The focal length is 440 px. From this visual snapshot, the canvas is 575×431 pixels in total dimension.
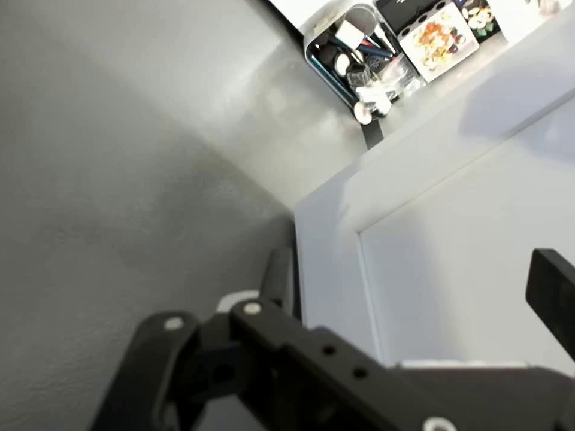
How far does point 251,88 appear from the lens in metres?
0.56

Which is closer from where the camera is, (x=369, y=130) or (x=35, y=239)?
(x=35, y=239)

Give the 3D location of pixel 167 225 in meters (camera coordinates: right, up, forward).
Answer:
(-0.085, -0.007, 0.322)

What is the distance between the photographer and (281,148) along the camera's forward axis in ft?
1.77

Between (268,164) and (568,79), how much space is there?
0.30 meters

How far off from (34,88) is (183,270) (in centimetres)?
15.0

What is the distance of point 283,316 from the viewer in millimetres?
113

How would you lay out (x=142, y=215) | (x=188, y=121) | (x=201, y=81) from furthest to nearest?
(x=201, y=81) > (x=188, y=121) > (x=142, y=215)

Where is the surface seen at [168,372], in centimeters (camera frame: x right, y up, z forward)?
(-2.4, -3.2, 9.3)

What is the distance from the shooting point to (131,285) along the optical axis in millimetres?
274

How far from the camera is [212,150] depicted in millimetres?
417

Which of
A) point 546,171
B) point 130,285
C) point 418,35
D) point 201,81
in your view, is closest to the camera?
point 546,171

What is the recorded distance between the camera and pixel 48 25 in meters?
0.34

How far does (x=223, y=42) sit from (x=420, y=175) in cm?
36.5

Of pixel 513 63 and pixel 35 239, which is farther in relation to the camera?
pixel 513 63

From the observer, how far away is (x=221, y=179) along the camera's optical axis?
40.3 centimetres

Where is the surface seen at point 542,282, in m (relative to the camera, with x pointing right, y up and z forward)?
(0.086, -0.023, 0.142)

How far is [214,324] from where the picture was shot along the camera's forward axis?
120mm

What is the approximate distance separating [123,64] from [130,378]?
1.133ft

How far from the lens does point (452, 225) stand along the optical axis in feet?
0.91

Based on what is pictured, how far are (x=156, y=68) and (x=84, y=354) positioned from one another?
27.6 cm

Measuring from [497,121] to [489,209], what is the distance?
0.07 m

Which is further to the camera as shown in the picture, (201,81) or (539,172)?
(201,81)
